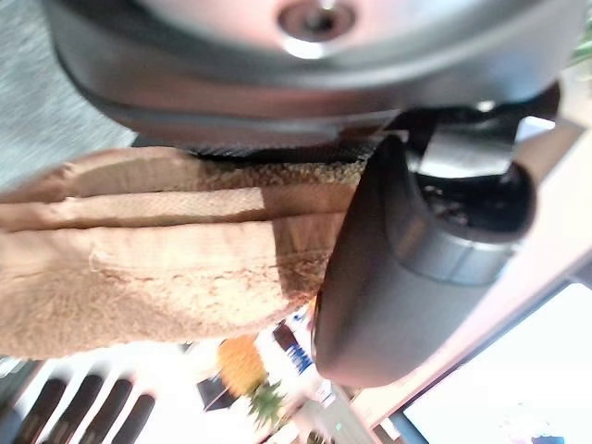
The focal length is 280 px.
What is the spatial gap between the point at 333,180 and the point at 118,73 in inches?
2.46

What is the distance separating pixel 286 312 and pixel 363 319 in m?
0.029

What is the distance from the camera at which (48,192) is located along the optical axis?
0.114 metres

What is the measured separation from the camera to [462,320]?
68 millimetres

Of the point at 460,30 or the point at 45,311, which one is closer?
the point at 460,30

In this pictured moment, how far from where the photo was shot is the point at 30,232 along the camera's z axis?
0.106m

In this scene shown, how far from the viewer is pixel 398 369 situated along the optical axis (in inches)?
3.22

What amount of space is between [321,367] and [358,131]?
74mm

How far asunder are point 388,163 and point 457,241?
2.1cm

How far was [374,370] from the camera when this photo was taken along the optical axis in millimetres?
84

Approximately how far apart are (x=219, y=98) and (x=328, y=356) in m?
0.078

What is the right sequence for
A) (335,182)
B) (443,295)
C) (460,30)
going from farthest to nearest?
(335,182), (443,295), (460,30)

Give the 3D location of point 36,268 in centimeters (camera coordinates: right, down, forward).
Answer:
(-9.8, 1.2, 10.1)

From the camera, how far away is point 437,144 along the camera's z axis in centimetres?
5.5

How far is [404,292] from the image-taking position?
6.3cm

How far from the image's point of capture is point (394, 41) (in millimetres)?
41

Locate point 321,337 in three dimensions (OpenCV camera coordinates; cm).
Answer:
(0.4, 3.3, 9.0)

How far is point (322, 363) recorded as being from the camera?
0.093 meters

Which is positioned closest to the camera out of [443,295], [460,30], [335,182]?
[460,30]

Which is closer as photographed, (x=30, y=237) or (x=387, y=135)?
(x=387, y=135)

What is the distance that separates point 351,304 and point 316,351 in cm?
2.8

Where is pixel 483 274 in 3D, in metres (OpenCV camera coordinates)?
(0.035, 0.008, 0.056)

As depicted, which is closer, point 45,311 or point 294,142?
point 294,142
